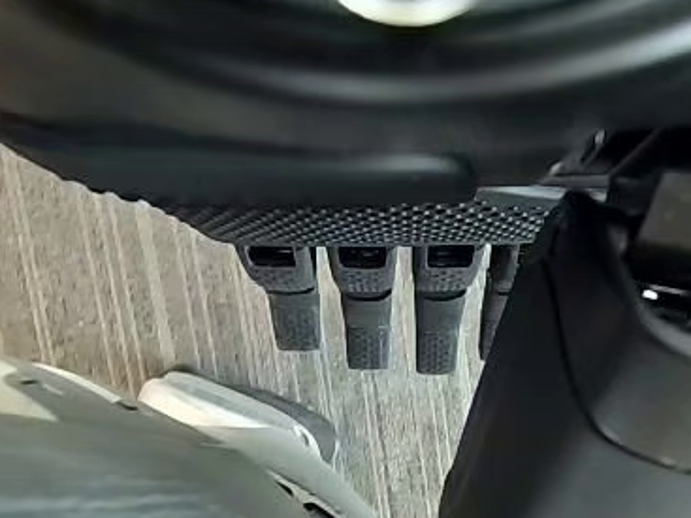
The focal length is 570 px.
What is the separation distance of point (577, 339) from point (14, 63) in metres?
0.060

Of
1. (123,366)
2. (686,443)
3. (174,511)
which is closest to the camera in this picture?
(686,443)

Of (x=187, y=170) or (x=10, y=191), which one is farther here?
(x=10, y=191)

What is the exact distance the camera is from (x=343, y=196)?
7.0 cm

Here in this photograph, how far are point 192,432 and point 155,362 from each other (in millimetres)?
562

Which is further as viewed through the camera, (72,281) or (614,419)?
(72,281)

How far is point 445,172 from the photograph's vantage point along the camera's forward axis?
0.062 meters

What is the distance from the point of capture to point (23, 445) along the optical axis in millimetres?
74

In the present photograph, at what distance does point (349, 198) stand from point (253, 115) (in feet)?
0.054

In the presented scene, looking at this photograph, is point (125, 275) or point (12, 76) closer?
point (12, 76)

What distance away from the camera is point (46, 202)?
643 millimetres

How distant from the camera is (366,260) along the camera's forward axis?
5.40 inches

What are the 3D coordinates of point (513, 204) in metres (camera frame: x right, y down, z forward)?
(0.025, -0.008, 0.085)

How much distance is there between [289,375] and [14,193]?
1.120ft

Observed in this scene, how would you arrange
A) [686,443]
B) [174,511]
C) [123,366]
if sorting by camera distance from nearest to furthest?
1. [686,443]
2. [174,511]
3. [123,366]

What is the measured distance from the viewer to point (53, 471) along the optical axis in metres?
0.072

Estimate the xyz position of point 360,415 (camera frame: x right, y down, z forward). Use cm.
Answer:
(1.5, 16.5, 58.4)

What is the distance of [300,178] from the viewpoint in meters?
0.066

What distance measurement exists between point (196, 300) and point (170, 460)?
0.564 m

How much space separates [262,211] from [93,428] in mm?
40

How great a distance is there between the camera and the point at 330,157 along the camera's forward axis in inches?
2.42

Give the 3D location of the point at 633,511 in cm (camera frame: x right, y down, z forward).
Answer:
(3.1, 2.7, 5.5)

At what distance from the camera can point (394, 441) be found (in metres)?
0.581
